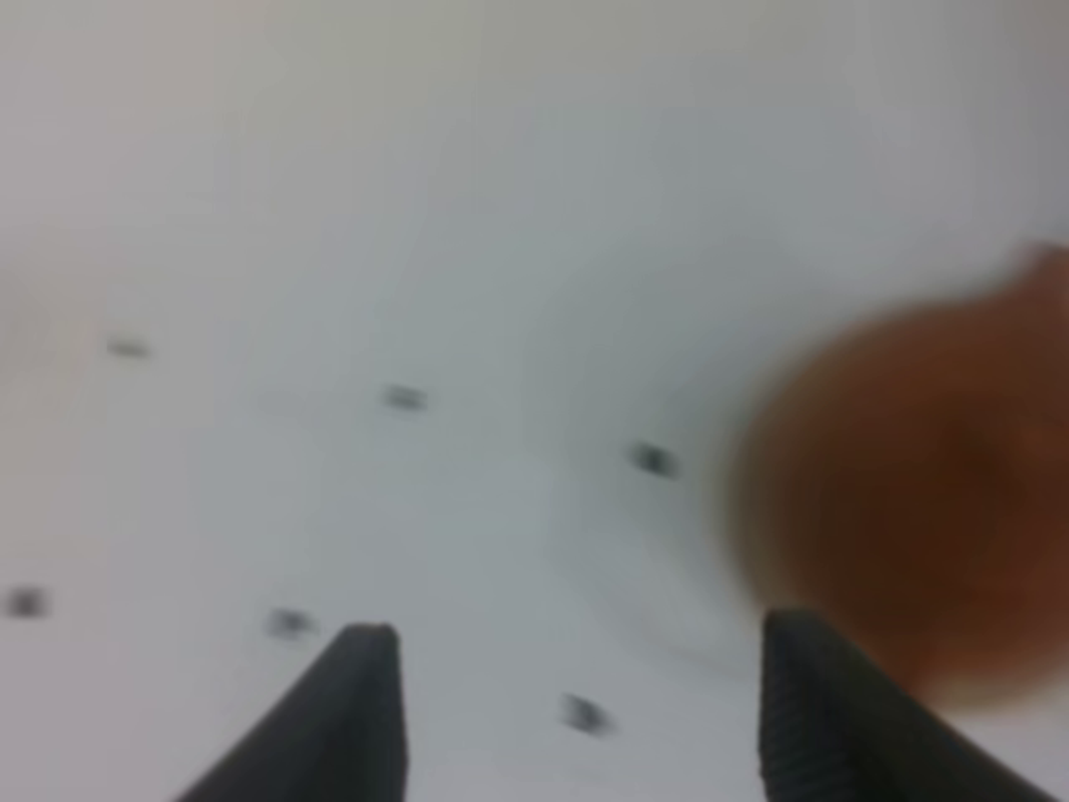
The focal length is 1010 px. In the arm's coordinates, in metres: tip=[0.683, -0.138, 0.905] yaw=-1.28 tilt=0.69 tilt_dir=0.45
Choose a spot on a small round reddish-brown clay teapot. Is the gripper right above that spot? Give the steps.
Small round reddish-brown clay teapot: pixel (904, 492)
Spot straight below the gripper: (604, 678)
Gap right in the image ~ 0.081 m
Gap up in the image ~ 0.048 m
Image right, in the arm's axes = (cos(yaw), sin(yaw)) = (cos(-1.28), sin(-1.28)) = (0.287, -0.958)
Image up, in the arm's axes = (-sin(yaw), cos(yaw)) = (0.958, 0.287)
Move = gap right * image right + gap up * image up = 0.081 * (0.287, -0.958) + 0.048 * (0.958, 0.287) = (0.069, -0.064) m
Goal = tip + move = (0.683, -0.138) + (0.069, -0.064) = (0.752, -0.202) m
Length of the move = sqrt(0.069**2 + (-0.064)**2) = 0.094 m
Lined up (within 0.02 m)? 0.094 >= 0.02, so no
